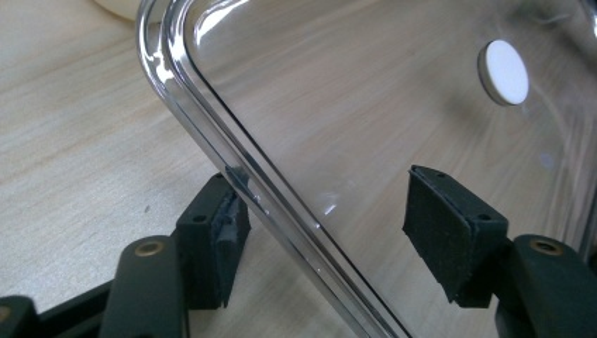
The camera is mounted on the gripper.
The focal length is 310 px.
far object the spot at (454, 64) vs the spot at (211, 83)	the spot at (454, 64)
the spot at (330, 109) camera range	15 cm
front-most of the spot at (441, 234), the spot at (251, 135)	the spot at (441, 234)
